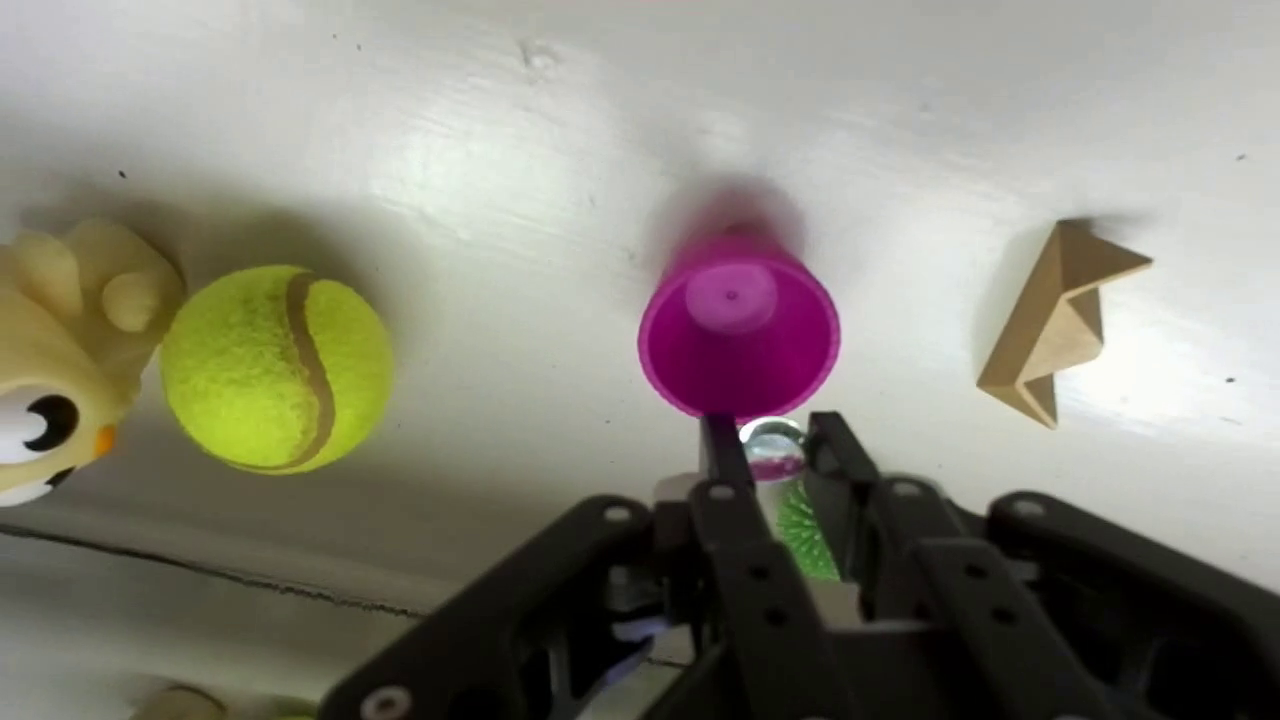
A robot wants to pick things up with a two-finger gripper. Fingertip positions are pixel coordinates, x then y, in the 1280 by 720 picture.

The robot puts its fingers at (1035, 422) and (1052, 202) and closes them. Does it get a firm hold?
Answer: Yes

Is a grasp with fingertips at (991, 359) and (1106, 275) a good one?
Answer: No

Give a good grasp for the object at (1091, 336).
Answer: [[984, 309], [1107, 329]]

